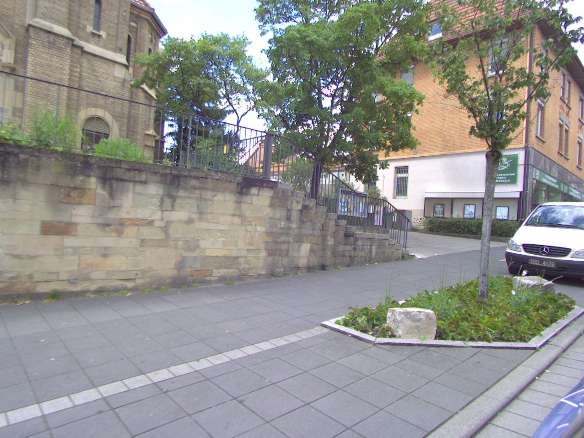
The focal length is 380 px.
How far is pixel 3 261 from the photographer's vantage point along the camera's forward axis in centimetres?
496

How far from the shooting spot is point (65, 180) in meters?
5.38

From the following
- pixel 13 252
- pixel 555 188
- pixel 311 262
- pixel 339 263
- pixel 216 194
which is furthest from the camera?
pixel 555 188

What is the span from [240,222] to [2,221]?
372 centimetres

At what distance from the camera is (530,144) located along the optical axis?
64.8ft

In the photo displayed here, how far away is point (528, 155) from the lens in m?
19.8

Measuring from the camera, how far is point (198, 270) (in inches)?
262

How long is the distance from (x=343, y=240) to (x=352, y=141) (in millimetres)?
7291

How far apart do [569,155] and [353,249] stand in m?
22.6

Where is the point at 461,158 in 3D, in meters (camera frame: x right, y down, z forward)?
(9.64, -3.33, 22.16)

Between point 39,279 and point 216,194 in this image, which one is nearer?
point 39,279

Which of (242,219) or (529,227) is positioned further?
(529,227)

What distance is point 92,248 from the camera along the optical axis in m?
5.64

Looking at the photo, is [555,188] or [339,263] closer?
[339,263]

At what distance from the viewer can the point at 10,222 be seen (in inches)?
197

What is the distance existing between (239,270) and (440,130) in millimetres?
19610

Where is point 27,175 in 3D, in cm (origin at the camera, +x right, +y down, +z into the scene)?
(-374, -58, 512)

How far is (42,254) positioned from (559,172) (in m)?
26.5

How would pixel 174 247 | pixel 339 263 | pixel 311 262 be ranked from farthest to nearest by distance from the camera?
pixel 339 263, pixel 311 262, pixel 174 247

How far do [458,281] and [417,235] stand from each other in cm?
1181

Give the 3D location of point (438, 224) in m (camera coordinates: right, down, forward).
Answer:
(8.22, 0.29, 21.94)

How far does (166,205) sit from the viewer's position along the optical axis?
628cm

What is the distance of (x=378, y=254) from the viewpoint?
1043 cm
